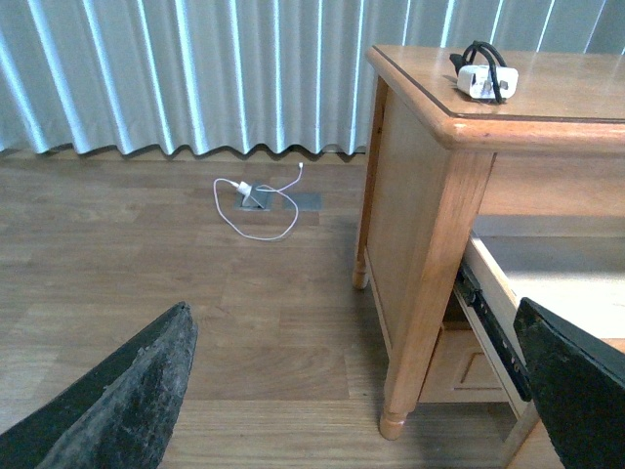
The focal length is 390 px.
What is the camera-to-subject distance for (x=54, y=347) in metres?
0.75

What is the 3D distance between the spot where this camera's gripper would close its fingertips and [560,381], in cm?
4.9

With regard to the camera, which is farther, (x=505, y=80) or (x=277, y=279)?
(x=277, y=279)

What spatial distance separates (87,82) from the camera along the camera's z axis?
1.37 m

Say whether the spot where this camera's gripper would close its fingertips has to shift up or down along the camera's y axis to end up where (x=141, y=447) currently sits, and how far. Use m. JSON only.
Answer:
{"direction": "down", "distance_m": 0.019}

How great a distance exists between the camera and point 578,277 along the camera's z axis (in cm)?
46.6

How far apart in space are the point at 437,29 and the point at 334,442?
1258 millimetres

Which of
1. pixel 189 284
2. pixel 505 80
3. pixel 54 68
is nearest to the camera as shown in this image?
pixel 505 80

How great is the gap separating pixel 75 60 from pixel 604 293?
5.249 ft

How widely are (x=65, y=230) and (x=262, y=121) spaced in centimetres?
77.7

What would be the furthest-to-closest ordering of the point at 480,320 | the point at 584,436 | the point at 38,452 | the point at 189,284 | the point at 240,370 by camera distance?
the point at 189,284 → the point at 240,370 → the point at 480,320 → the point at 584,436 → the point at 38,452

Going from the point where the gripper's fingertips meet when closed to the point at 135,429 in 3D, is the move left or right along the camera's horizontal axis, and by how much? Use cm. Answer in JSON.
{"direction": "left", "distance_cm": 4.3}

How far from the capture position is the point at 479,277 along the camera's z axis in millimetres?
371

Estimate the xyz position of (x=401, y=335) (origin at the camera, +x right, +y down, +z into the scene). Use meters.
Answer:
(0.109, 0.116, 0.475)

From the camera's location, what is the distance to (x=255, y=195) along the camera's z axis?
129.7 cm

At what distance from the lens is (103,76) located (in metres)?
1.33

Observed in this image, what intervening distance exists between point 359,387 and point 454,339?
289mm

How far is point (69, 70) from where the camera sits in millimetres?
1343

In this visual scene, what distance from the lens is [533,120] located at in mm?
305

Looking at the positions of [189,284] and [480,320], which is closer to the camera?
[480,320]

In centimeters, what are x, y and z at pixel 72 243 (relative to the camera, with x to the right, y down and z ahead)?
(-64.2, 0.9, 103.6)

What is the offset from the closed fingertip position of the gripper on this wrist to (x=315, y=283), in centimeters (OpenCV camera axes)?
(-0.1, 8.2, 83.4)

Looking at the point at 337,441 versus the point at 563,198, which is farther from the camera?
the point at 337,441

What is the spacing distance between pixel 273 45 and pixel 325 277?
2.823ft

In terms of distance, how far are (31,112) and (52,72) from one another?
211 millimetres

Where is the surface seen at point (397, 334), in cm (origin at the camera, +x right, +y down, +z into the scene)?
(10.8, 11.9, 49.4)

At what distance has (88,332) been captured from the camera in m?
0.79
